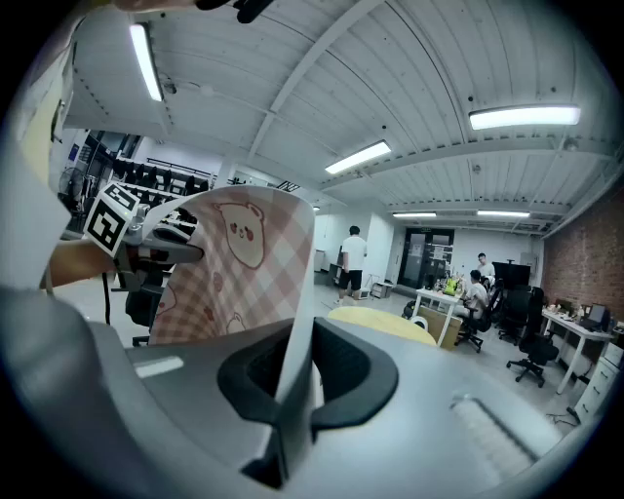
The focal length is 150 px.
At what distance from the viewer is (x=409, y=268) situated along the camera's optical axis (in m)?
5.042

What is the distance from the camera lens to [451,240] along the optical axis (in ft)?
12.803

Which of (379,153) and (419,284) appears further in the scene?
(419,284)

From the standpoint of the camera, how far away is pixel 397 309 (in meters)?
3.136

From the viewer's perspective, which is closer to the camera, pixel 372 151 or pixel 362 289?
pixel 372 151

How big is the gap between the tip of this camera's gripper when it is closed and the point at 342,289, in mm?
2931

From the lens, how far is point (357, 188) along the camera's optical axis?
3737 millimetres

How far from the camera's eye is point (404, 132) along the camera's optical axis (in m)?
1.535

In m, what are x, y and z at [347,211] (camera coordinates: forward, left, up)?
(4.728, -1.045, 1.150)

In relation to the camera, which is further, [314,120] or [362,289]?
[362,289]

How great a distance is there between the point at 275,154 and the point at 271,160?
1.036 feet

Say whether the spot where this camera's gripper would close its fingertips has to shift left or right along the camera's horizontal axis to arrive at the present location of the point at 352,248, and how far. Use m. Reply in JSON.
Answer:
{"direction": "right", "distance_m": 0.713}

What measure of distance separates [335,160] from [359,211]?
199.7 centimetres

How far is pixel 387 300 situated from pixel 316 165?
4016 millimetres

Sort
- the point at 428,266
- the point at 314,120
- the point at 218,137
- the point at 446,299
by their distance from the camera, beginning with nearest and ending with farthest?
1. the point at 446,299
2. the point at 314,120
3. the point at 218,137
4. the point at 428,266

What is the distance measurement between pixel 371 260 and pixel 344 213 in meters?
1.797

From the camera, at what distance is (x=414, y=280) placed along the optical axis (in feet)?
15.631

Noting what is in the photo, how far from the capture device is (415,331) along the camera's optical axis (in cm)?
66.9

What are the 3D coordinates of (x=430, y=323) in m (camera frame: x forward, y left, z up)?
(1.657, -1.666, -1.135)

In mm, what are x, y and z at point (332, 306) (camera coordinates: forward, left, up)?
(2794, -337, -1230)

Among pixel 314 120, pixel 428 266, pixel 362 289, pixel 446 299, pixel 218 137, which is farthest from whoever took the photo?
pixel 428 266

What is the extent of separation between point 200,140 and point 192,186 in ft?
4.186

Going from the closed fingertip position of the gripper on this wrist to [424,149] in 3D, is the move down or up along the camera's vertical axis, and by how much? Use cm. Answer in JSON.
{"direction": "up", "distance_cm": 153.3}

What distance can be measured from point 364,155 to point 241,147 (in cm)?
261.7

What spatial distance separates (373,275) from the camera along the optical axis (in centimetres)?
407.5

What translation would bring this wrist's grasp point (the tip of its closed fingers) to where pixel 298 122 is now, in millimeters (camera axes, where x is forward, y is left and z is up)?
(1723, 258, 1934)

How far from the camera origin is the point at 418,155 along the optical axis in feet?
5.930
